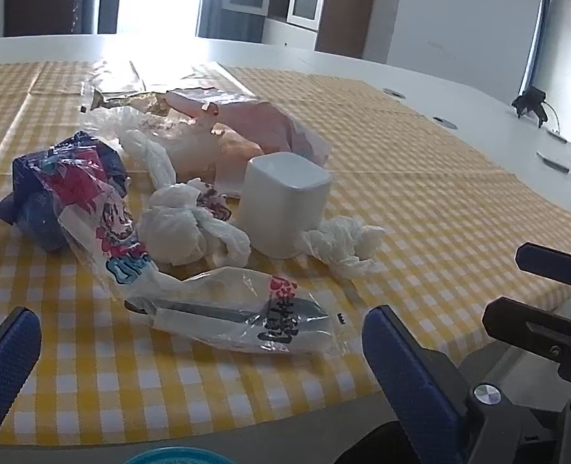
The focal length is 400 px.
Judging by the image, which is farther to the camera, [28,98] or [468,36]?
[468,36]

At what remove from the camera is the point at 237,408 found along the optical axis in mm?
184

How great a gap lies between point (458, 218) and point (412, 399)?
380 millimetres

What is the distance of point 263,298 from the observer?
0.738ft

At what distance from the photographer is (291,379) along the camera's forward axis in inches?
8.12

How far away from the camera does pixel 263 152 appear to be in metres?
0.35

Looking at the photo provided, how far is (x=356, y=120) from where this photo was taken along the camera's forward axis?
0.66m

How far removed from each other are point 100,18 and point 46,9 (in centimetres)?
121.7

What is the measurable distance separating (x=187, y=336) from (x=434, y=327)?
0.17 meters

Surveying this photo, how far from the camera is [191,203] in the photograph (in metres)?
0.25

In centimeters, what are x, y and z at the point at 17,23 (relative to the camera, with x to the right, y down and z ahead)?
(-158.2, -127.8, 174.8)

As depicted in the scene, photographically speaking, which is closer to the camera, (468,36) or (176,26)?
(468,36)

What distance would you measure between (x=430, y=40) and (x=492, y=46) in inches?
28.09

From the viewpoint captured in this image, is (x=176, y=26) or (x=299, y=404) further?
(x=176, y=26)

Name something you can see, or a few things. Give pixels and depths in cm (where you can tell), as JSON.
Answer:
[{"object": "clear printed wrapper", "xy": [242, 314]}, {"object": "knotted white plastic bag", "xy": [187, 227], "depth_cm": 23.4}, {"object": "crumpled tissue", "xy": [345, 243], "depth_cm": 29.0}, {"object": "white square cup", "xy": [287, 205], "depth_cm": 27.3}, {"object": "pink bag", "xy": [261, 127], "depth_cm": 33.9}]

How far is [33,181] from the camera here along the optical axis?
0.682 ft

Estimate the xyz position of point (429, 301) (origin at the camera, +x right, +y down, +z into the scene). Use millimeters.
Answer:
(114, 54, 292)

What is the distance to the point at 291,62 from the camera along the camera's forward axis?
1.02m
